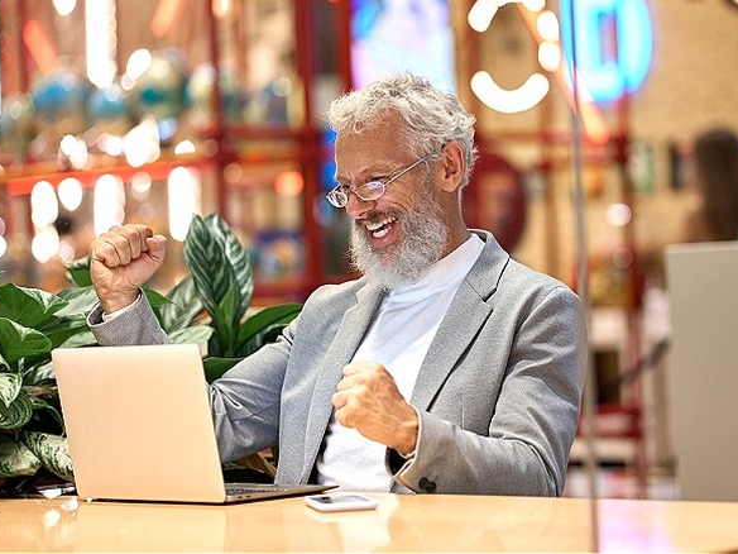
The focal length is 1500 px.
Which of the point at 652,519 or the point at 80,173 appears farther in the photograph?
the point at 80,173

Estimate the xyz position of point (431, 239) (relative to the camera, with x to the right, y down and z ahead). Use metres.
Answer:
(0.12, -0.07, 2.94)

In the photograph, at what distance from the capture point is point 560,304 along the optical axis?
273cm

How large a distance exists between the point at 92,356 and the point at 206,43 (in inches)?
221

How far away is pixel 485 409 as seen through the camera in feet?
8.83

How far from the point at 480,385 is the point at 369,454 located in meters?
0.27

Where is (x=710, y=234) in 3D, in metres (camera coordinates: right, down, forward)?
(1.84, -0.23, 7.99)

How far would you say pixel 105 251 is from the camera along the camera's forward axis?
286 cm

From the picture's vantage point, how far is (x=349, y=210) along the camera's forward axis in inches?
119

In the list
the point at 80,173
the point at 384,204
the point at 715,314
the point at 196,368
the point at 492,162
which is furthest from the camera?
the point at 492,162

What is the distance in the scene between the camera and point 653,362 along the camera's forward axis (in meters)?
9.05

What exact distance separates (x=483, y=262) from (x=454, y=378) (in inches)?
11.1

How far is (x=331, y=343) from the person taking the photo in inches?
119

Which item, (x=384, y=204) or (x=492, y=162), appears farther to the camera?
(x=492, y=162)

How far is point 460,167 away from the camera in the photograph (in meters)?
3.03

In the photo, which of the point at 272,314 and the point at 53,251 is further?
the point at 53,251

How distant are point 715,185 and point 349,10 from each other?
2.16 metres

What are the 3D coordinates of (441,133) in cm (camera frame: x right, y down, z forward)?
(15, -29, 299)

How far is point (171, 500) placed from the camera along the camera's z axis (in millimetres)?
2405

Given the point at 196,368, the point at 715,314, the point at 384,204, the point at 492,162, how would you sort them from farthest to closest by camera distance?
the point at 492,162 → the point at 715,314 → the point at 384,204 → the point at 196,368

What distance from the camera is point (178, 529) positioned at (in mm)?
2081

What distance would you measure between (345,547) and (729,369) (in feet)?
13.5

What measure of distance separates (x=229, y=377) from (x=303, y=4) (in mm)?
3816
